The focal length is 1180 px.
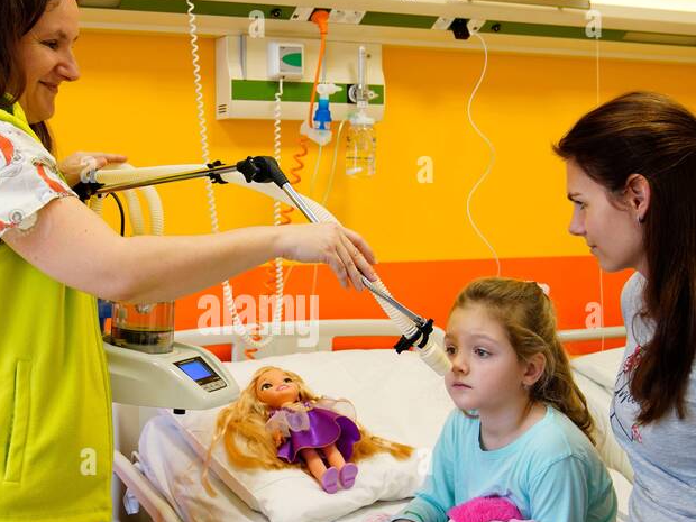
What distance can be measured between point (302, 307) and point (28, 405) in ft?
5.06

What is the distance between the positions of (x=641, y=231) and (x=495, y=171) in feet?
5.73

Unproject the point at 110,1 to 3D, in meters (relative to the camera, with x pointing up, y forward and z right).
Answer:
(0.60, 2.79, -0.56)

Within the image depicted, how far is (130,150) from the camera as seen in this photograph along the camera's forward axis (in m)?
2.94

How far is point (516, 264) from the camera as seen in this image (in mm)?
3548

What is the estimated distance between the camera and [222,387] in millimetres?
1902

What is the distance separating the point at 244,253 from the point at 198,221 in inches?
55.4

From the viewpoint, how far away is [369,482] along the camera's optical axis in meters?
2.40

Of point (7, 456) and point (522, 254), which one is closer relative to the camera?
point (7, 456)

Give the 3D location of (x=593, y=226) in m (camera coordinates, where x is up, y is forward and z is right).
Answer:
(0.05, 1.81, 0.37)

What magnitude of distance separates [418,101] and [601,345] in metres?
0.99

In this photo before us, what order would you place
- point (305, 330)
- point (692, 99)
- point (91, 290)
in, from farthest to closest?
1. point (692, 99)
2. point (305, 330)
3. point (91, 290)

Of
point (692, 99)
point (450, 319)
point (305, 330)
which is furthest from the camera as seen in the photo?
point (692, 99)

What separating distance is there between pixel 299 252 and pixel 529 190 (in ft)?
6.51

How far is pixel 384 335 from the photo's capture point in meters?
3.23

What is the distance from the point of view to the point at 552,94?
3597 mm

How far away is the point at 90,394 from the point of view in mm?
1783

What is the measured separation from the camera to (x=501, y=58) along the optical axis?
138 inches

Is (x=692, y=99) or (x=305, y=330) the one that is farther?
(x=692, y=99)

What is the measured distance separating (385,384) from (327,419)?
47 centimetres

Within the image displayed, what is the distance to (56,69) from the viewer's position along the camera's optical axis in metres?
1.82

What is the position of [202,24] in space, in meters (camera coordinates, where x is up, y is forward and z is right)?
(0.59, 2.97, -0.36)

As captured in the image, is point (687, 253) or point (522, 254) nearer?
point (687, 253)
